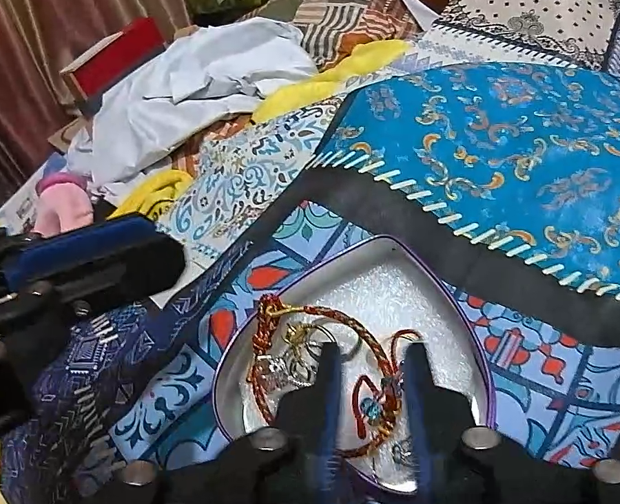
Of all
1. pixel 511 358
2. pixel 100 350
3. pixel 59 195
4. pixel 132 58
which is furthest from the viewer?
pixel 132 58

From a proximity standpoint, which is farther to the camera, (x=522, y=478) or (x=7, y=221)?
(x=7, y=221)

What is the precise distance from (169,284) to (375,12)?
916 millimetres

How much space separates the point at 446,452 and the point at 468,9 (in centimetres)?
55.1

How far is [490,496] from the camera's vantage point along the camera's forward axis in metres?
0.060

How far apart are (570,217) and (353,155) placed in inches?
4.98

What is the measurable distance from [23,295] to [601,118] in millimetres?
325

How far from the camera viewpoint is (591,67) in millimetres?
368

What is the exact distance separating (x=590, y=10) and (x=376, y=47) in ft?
0.936

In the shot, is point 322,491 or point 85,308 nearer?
point 322,491

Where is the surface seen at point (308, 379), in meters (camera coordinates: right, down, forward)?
(-0.001, 0.047, 0.153)

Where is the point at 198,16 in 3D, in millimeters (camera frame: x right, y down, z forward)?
(-484, -959, 1518)

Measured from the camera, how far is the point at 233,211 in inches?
11.36

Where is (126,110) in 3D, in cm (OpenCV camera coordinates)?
(-33.5, -25.0, 68.5)

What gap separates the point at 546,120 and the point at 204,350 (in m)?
0.244

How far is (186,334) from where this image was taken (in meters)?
0.207

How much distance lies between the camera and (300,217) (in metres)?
0.224

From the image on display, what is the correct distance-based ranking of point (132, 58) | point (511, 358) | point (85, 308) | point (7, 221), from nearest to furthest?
point (85, 308)
point (511, 358)
point (7, 221)
point (132, 58)

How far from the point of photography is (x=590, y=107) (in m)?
0.254

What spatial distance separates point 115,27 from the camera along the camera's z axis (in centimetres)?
140.8

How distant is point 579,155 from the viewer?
0.210 meters

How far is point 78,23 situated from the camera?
1308 millimetres

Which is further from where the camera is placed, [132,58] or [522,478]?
[132,58]
